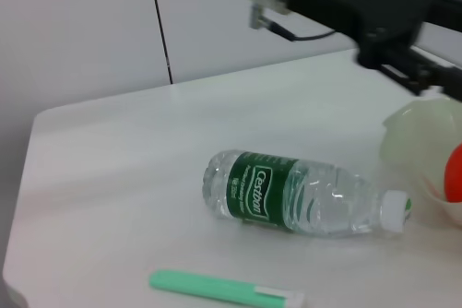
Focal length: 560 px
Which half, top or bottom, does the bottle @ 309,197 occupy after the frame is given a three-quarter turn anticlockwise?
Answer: bottom
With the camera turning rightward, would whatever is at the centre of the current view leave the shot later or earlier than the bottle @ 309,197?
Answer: earlier
